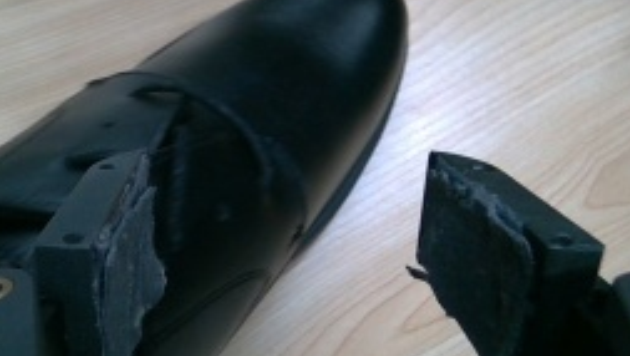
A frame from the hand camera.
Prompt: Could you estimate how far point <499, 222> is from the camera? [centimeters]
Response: About 8.4 cm

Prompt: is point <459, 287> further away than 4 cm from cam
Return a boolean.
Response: True

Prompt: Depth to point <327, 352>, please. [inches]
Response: About 8.2 in

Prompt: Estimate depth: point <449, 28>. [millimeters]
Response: About 290 mm

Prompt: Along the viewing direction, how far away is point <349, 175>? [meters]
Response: About 0.235 m

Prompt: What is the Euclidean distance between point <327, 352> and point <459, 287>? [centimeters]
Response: About 12.4 cm

